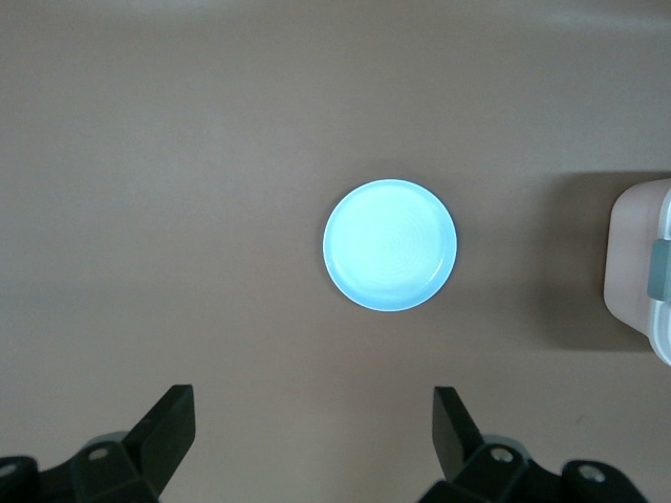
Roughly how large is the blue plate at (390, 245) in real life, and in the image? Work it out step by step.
Real size ~ 19.0 cm
Edge pixels: (322, 245), (457, 245)
Size in the image = 457 - 322 = 135 px
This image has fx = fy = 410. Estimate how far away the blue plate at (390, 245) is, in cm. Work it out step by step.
Distance = focal length * real size / size in the image = 410 * 19.0 / 135 = 57.7 cm
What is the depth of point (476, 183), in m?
0.57
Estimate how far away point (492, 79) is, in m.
0.55
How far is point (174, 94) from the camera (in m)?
0.57
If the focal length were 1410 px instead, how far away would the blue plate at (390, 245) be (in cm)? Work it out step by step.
Distance = focal length * real size / size in the image = 1410 * 19.0 / 135 = 198.4 cm
